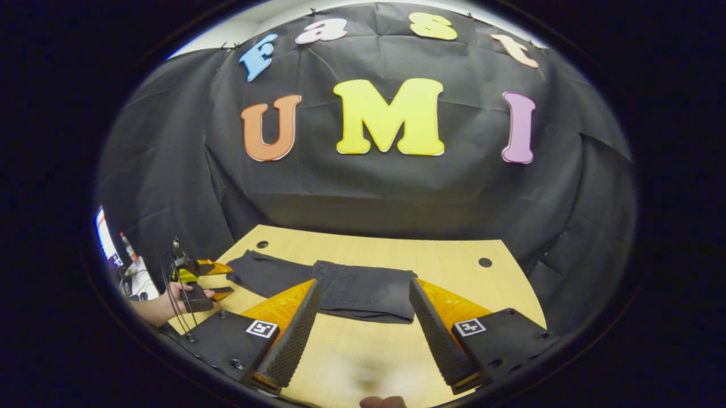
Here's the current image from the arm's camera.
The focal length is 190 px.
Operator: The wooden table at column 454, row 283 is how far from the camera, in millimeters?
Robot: It's 454 millimeters away.
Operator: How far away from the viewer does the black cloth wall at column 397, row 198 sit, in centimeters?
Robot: Roughly 63 centimeters from the viewpoint.
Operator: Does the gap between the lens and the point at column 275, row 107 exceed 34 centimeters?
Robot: Yes
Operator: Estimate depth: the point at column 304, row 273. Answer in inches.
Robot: Approximately 20 inches.
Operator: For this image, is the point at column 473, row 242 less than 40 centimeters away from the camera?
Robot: No
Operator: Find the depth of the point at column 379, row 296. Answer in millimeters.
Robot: 386 millimeters.
